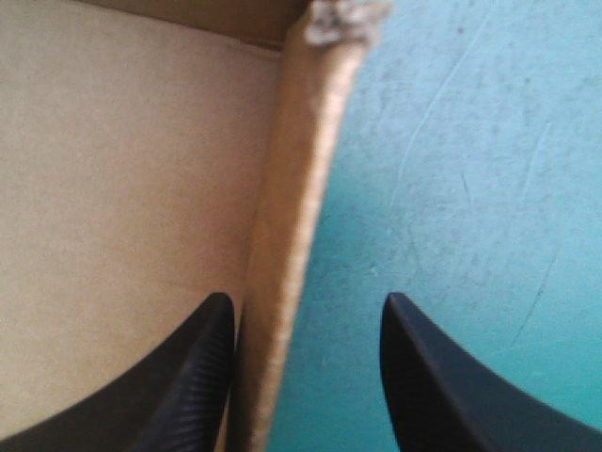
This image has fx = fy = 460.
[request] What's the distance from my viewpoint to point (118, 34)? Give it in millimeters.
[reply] 158
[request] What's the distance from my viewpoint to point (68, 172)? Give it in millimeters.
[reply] 166
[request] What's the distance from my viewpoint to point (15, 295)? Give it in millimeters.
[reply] 170
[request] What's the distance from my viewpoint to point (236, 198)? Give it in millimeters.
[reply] 171
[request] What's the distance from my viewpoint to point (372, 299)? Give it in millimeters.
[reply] 184
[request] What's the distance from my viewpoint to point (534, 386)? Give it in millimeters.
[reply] 194
